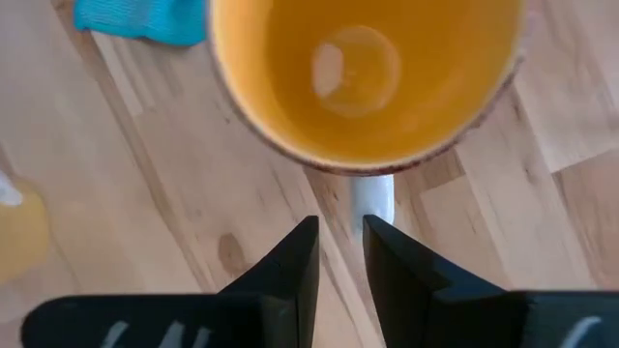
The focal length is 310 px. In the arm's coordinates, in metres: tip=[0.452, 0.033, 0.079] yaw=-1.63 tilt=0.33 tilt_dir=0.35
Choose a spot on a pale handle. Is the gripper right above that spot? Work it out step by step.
Pale handle: pixel (12, 198)
Spot straight below the gripper: (351, 197)
Offset right in the picture ~ -0.197 m
Offset up in the picture ~ -0.001 m
Picture right, in the arm's axes = (cos(yaw), sin(yaw)) = (cos(-1.63), sin(-1.63)) = (-0.059, -0.998)
Picture up, in the arm's axes = (-sin(yaw), cos(yaw)) = (0.998, -0.059)
Move = offset right * picture right + offset up * picture up = -0.197 * (-0.059, -0.998) + (-0.001) * (0.998, -0.059) = (0.011, 0.197) m
Goal = tip + move = (0.452, 0.033) + (0.011, 0.197) = (0.463, 0.230) m
Length of the move = sqrt(0.011**2 + 0.197**2) = 0.197 m
Lined up (within 0.02 m)? 0.197 >= 0.02, so no
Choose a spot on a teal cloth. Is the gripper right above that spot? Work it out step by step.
Teal cloth: pixel (166, 20)
Spot straight below the gripper: (351, 197)
Offset right in the picture ~ -0.106 m
Offset up in the picture ~ 0.103 m
Picture right, in the arm's axes = (cos(yaw), sin(yaw)) = (cos(-1.63), sin(-1.63)) = (-0.059, -0.998)
Picture up, in the arm's axes = (-sin(yaw), cos(yaw)) = (0.998, -0.059)
Move = offset right * picture right + offset up * picture up = -0.106 * (-0.059, -0.998) + 0.103 * (0.998, -0.059) = (0.109, 0.100) m
Goal = tip + move = (0.452, 0.033) + (0.109, 0.100) = (0.561, 0.133) m
Length of the move = sqrt(0.109**2 + 0.100**2) = 0.148 m
Lined up (within 0.02 m)? 0.148 >= 0.02, so no
